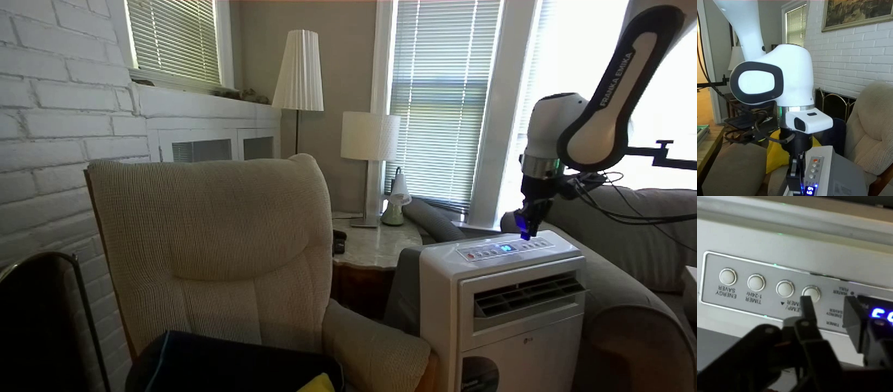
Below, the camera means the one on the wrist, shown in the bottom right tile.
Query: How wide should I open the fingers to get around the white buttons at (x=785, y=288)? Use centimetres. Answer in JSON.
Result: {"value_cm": 1.5}
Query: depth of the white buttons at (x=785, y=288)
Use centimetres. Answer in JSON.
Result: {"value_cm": 21.1}
